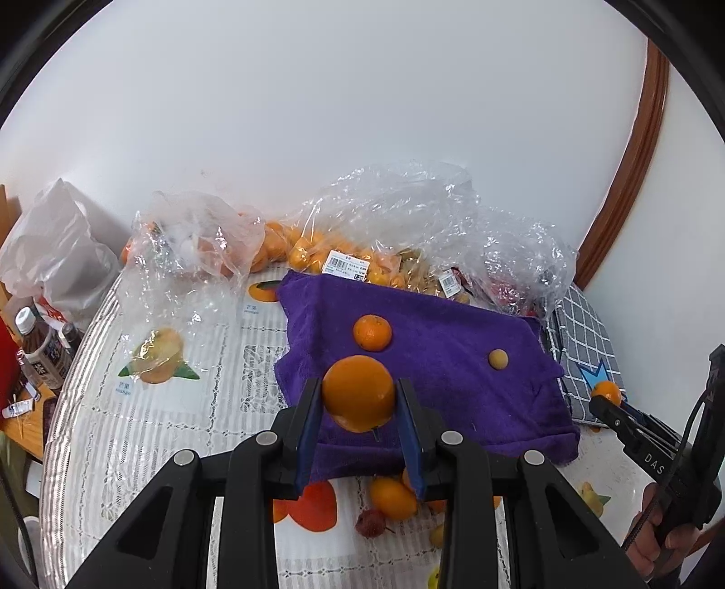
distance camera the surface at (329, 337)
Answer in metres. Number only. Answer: 0.294
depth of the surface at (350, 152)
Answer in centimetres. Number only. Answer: 36.9
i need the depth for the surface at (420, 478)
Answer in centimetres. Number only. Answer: 6.8
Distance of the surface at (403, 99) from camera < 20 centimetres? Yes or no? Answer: No.
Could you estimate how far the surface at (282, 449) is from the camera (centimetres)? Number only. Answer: 7.5
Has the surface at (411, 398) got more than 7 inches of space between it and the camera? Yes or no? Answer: No.
